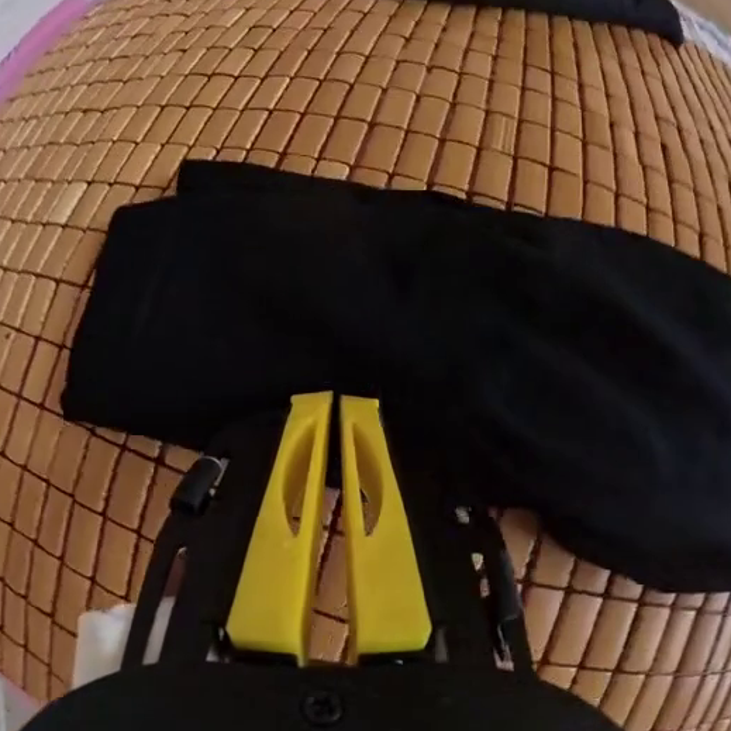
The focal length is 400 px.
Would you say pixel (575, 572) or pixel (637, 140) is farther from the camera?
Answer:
pixel (637, 140)
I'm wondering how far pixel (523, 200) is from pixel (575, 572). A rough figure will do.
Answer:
10 inches
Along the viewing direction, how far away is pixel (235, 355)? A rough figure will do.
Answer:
9 inches
